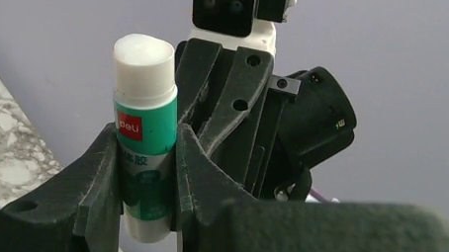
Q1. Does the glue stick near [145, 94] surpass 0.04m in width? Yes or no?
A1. No

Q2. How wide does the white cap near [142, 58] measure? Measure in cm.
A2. I'd put it at 1.6cm.

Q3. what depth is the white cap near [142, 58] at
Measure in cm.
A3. 10.6cm.

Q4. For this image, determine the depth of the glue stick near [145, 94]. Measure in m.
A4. It's roughly 0.109m from the lens.

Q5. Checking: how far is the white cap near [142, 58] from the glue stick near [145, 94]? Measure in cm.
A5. 1.0cm

